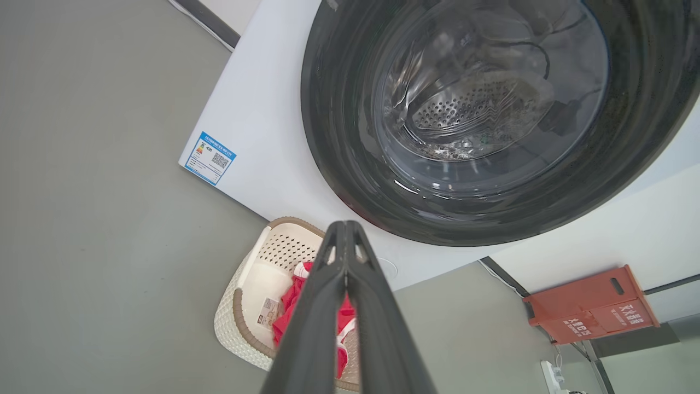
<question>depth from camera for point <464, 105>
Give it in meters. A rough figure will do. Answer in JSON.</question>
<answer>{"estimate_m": 0.41}</answer>
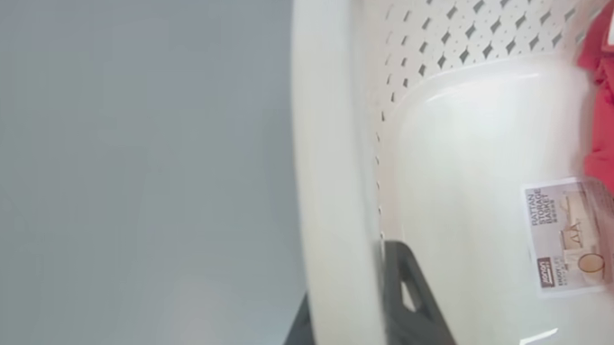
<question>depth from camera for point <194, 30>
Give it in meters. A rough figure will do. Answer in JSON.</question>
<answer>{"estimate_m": 0.23}</answer>
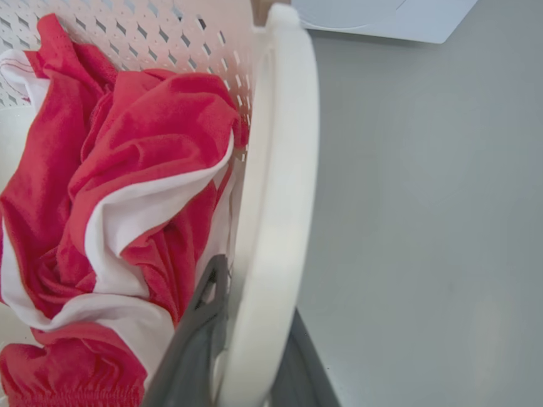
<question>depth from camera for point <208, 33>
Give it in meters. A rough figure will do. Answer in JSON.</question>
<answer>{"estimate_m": 0.13}</answer>
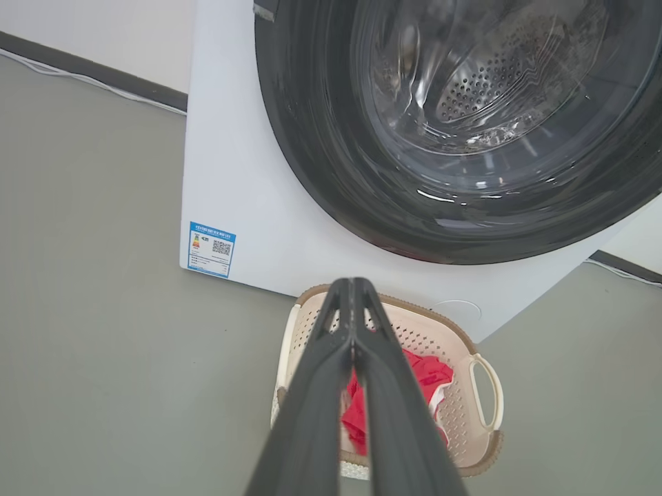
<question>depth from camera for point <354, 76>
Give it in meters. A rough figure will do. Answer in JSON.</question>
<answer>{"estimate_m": 0.35}</answer>
